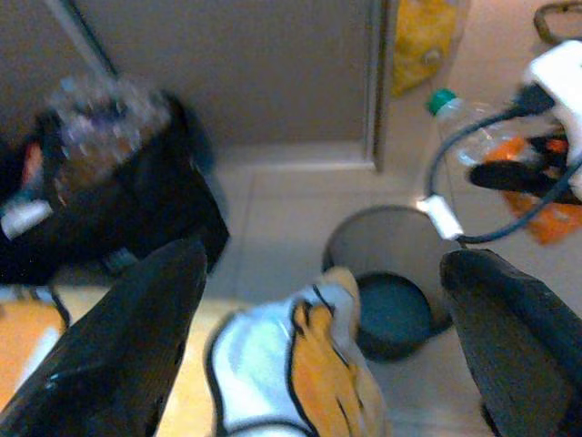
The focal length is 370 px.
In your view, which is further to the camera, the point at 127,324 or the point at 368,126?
the point at 368,126

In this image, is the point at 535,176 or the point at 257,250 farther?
the point at 257,250

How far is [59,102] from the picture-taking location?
0.847 meters

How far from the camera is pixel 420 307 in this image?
2.708ft

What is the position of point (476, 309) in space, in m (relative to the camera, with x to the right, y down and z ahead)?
(0.042, 0.021, 0.083)

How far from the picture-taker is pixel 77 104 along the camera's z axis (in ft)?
2.713

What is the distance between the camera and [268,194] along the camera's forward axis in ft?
3.447

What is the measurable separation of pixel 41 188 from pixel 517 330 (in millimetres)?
927

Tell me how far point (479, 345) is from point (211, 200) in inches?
36.20

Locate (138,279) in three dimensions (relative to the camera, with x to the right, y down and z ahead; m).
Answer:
(-0.031, 0.012, 0.074)

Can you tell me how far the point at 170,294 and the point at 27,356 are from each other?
0.690 ft

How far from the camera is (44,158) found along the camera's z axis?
0.822 metres

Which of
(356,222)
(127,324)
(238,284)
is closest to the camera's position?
(127,324)

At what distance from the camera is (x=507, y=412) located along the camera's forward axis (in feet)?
0.245

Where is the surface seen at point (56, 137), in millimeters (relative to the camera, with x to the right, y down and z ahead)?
(-538, -183, 841)

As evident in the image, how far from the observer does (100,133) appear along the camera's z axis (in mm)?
819

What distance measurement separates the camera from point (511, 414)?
0.241 feet

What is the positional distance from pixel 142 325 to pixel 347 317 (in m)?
0.342

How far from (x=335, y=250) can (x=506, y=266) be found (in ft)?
2.100

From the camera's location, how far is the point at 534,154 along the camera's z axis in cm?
26.6

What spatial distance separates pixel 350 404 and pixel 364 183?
0.777 m

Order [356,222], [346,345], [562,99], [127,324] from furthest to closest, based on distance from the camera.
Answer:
[356,222] > [346,345] > [562,99] > [127,324]
